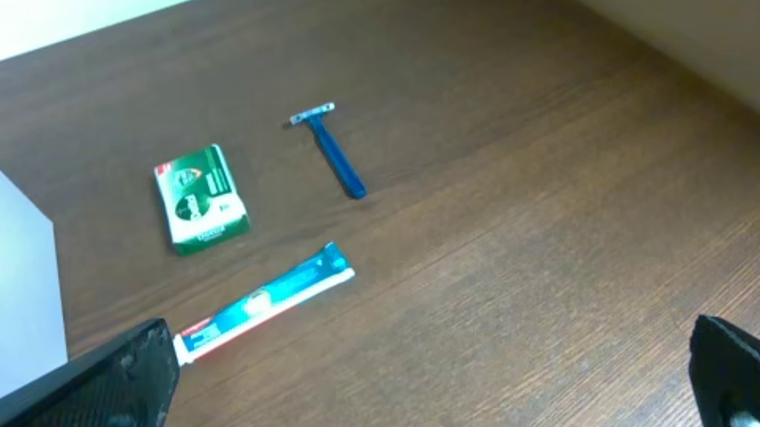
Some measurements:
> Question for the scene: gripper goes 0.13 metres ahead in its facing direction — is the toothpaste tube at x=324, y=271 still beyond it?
yes
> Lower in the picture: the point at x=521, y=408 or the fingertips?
the point at x=521, y=408
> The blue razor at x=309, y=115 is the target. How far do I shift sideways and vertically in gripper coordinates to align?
0.110 metres left / 0.096 metres down
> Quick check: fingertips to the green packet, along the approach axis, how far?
0.278 metres
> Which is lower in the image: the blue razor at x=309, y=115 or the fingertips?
the fingertips
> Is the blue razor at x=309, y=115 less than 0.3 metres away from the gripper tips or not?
no
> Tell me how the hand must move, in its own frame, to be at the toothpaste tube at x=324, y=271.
0.073 metres left / 0.164 metres down / 0.242 metres forward
